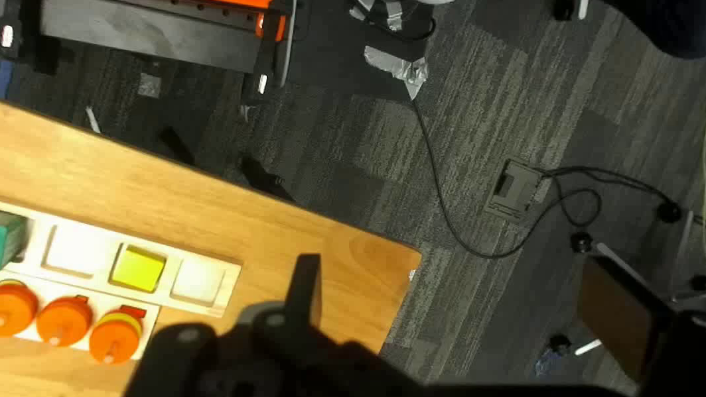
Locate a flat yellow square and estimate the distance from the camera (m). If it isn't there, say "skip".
(x=139, y=270), 0.41 meters
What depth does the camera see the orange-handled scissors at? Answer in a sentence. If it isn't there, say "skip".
skip
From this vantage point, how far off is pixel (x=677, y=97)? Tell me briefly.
1.65 meters, roughly.
